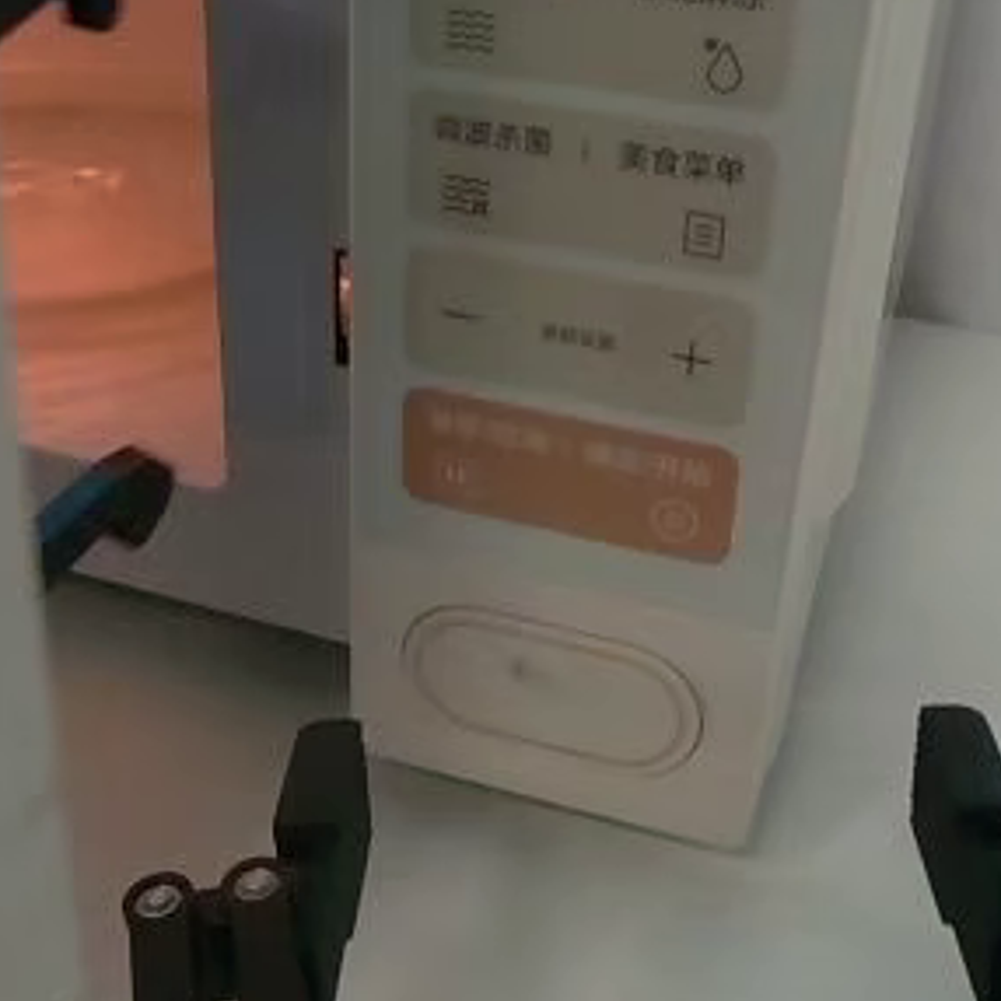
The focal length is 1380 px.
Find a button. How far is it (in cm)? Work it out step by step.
Pixel: (551, 684)
Edges: (408, 647), (698, 730)
Span in the image = sqrt((698 - 408)^2 + (730 - 647)^2) = 302 px
Actual span ≈ 5.6 cm
Depth = focal length * actual span / span in the image = 1380 * 5.6 / 302 = 25.6 cm
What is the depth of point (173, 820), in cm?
27.2
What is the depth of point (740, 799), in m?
0.252
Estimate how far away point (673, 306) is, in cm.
21.4
